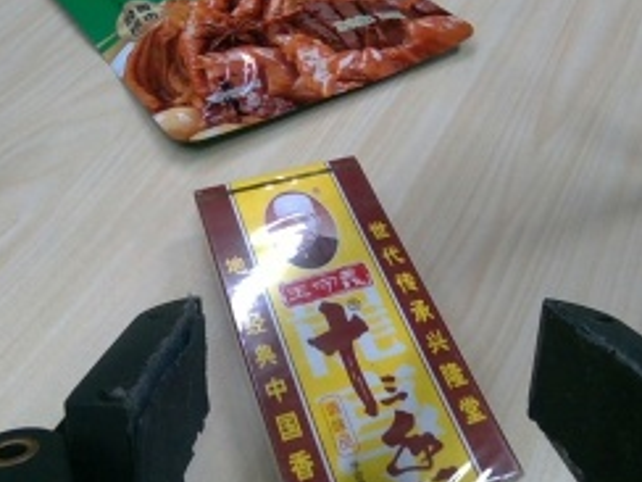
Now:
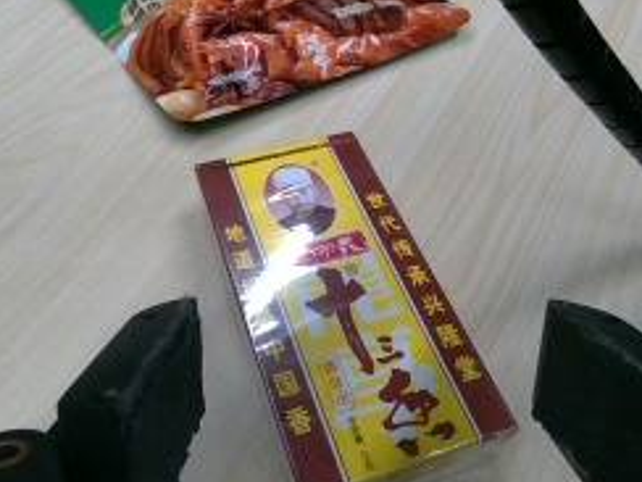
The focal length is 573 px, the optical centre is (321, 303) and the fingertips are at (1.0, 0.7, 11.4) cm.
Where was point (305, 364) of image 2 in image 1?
[308, 406]
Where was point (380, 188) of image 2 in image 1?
[382, 217]
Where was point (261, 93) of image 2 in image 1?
[261, 111]
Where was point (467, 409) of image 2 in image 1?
[471, 453]
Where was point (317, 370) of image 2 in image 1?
[319, 411]
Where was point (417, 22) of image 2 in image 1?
[419, 35]
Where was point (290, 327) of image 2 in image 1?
[292, 366]
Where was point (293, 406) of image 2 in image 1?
[295, 451]
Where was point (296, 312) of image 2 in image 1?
[298, 349]
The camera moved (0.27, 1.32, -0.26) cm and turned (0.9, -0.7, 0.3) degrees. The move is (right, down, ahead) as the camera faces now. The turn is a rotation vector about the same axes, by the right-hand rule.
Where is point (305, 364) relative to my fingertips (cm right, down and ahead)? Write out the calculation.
Match in image 1: (308, 406)
Lens distortion: small
Corrected for the turn = (308, 406) rotated by (-0.9, 0.7, -0.3) degrees = (316, 415)
Parallax in y = 415 − 364 = 51 px
Pixels from centre = 415 − 303 = 112 px
Depth = (focal length × move down − pixels from centre × move ahead) ÷ parallax = (573 × 1.32 − 112 × (-0.26)) ÷ 51 = (756.36 − (-29.12)) ÷ 51 = 785.48 ÷ 51 = 15.4 cm
Right of the camera = (x − centre x) × depth ÷ focal length = (305 − 321) × 15.4 ÷ 573 = -0.4 cm
Down from the camera = (y − centre y) × depth ÷ focal length = (364 − 303) × 15.4 ÷ 573 = 1.6 cm
From the fingertips = (right, down, depth) − fingertips = (-0.4, 1.6, 15.4) − (1.0, 0.7, 11.4) = (-1.4, 0.9, 4.0) cm
Between the fingers? no
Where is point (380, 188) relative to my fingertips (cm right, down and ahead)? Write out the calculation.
Match in image 1: (382, 217)
Lens distortion: small
Corrected for the turn = (382, 217) rotated by (-0.9, 0.7, -0.3) degrees = (389, 226)
Parallax in y = 226 − 188 = 38 px
Pixels from centre = 226 − 303 = -77 px
Depth = (focal length × move down − pixels from centre × move ahead) ÷ parallax = (573 × 1.32 − (-77) × (-0.26)) ÷ 38 = (756.36 − 20.02) ÷ 38 = 736.34 ÷ 38 = 19.4 cm
Right of the camera = (x − centre x) × depth ÷ focal length = (380 − 321) × 19.4 ÷ 573 = 2.0 cm
Down from the camera = (y − centre y) × depth ÷ focal length = (188 − 303) × 19.4 ÷ 573 = -3.9 cm
From the fingertips = (right, down, depth) − fingertips = (2.0, -3.9, 19.4) − (1.0, 0.7, 11.4) = (1.0, -4.6, 8.0) cm
Between the fingers? no
